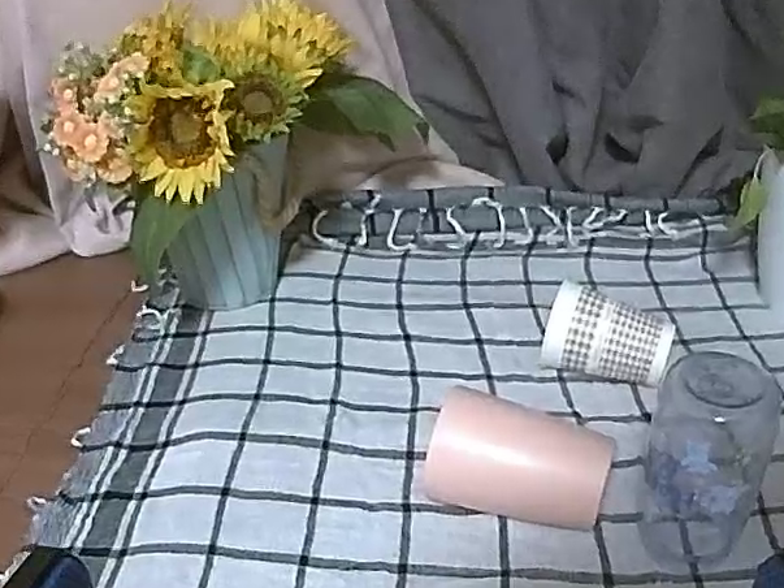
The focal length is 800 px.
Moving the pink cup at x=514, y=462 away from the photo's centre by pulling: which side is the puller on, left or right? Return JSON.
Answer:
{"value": "right"}
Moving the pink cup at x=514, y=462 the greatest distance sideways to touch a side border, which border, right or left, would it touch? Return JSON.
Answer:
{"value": "left"}
